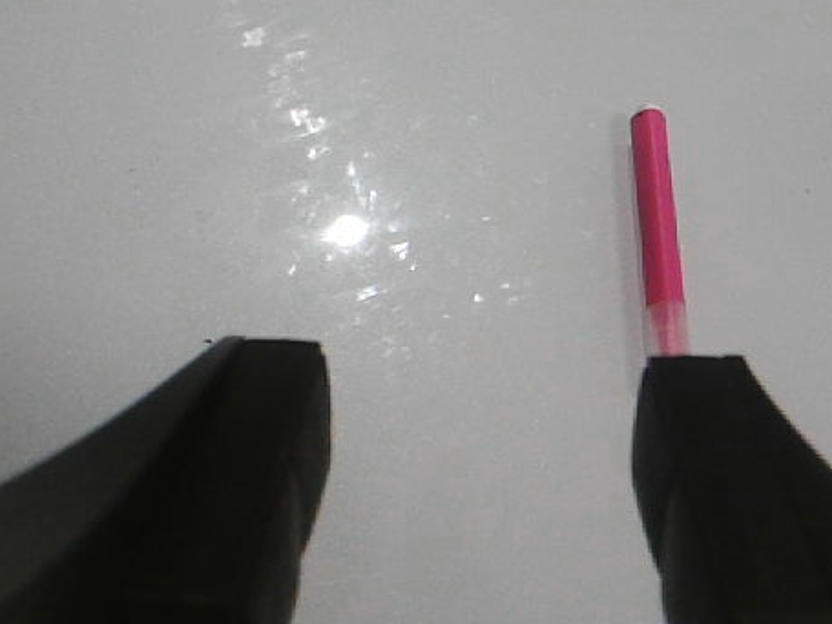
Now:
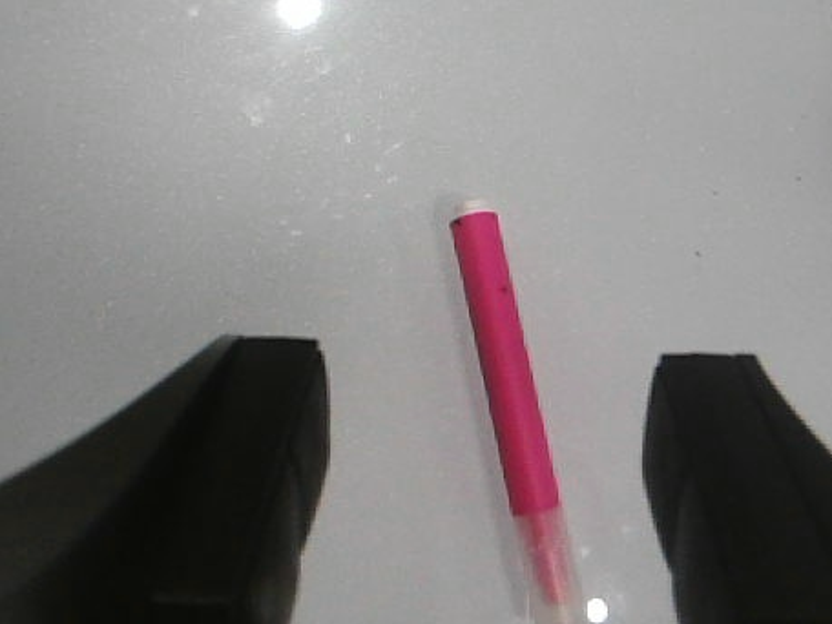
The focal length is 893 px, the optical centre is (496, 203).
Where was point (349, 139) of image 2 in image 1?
[567, 60]
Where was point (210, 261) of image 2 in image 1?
[453, 104]
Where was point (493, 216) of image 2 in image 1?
[662, 116]
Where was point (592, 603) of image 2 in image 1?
hidden
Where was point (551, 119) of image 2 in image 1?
[713, 86]
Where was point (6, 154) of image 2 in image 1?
[327, 7]
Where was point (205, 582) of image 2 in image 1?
on the gripper
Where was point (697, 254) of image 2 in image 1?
[808, 193]
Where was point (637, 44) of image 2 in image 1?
[780, 59]
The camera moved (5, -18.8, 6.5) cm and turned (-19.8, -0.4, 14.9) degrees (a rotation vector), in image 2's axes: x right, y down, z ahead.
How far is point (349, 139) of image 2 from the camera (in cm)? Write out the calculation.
Same point in image 1: (567, 60)
Lens distortion: small
Without the rotation = (567, 60) rotated by (19.8, 0.4, -14.9) degrees = (495, -303)
Shift in y = -303 - 139 = -442 px
Pixels from centre = -303 - 203 = -506 px
Depth = (focal length * move down - pixels from centre * move ahead) / shift = (893 * (-18.8) - (-506) * 6.5) / (-442) = (-16788.4 - (-3289)) / (-442) = -13499.4 / (-442) = 30.5 cm
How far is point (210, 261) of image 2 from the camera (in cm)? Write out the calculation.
Same point in image 1: (453, 104)
Lens distortion: small
Without the rotation = (453, 104) rotated by (19.8, 0.4, -14.9) degrees = (386, -215)
Shift in y = -215 - 261 = -476 px
Pixels from centre = -215 - 203 = -418 px
Depth = (focal length * move down - pixels from centre * move ahead) / shift = (893 * (-18.8) - (-418) * 6.5) / (-476) = (-16788.4 - (-2717)) / (-476) = -14071.4 / (-476) = 29.6 cm
